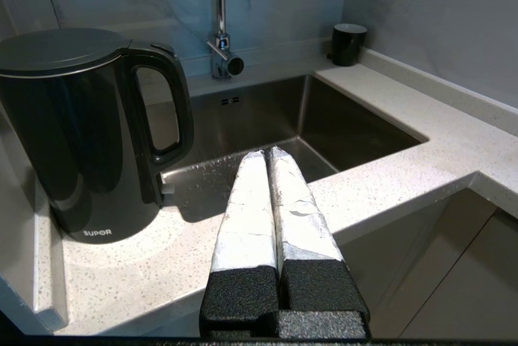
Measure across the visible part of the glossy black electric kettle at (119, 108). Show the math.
Real size ≈ 18.5 cm
Endpoints: (28, 158), (184, 74)
Size in pixels = √((184 - 28)² + (158 - 74)²) = 177 px
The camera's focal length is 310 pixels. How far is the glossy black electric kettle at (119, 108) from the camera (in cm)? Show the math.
Depth = focal length × real size / size in pixels = 310 × 18.5 / 177 = 32.4 cm
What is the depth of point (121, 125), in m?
0.328
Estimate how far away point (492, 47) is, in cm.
59.7
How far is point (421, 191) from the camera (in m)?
0.486
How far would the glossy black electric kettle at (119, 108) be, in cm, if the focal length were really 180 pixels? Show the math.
Depth = focal length × real size / size in pixels = 180 × 18.5 / 177 = 18.8 cm
